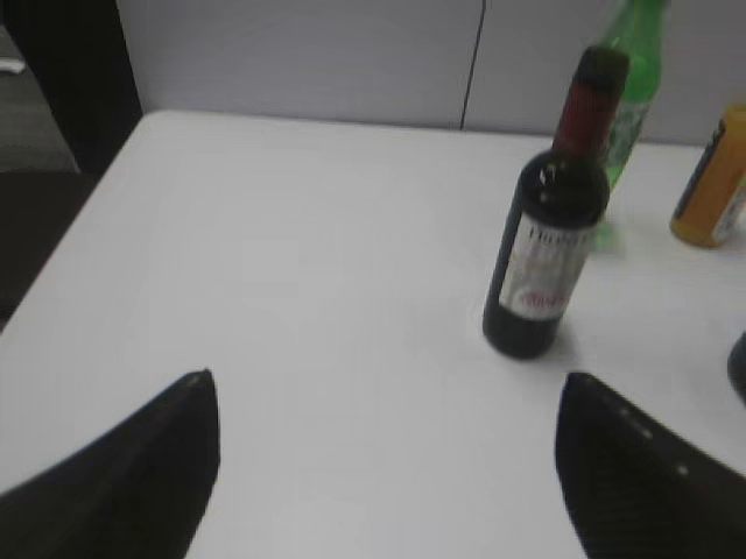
10 cm forward along the gripper axis — would that still leave it short of the bottle at (561, 198)?
Options: No | Yes

Yes

Should the hand be moved left or right to match up with the bottle at (561, 198)?
Options: left | right

right

